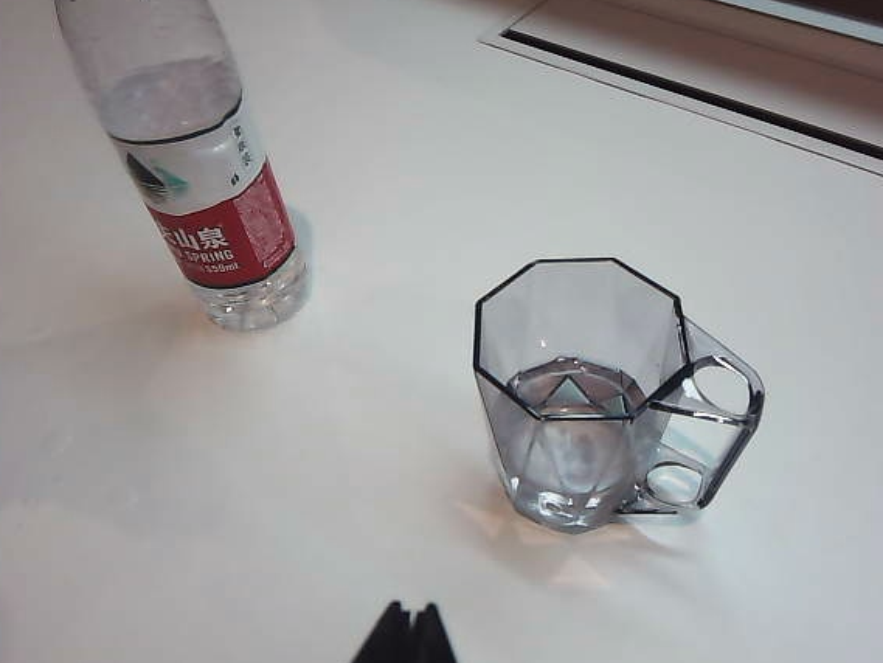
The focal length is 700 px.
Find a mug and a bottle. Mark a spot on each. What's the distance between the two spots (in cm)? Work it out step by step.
Mug: pixel (582, 392), depth ≈ 33.4 cm
Bottle: pixel (154, 62), depth ≈ 28.3 cm
Offset across the image ≈ 22.3 cm
Depth offset = 33.4 - 28.3 = 5.1 cm
Distance = √(offset across the image² + depth offset²) = √(22.3² + 5.1²) = 22.9 cm
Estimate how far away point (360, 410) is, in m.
0.36
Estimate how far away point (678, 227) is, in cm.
43.8
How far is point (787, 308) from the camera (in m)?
0.39
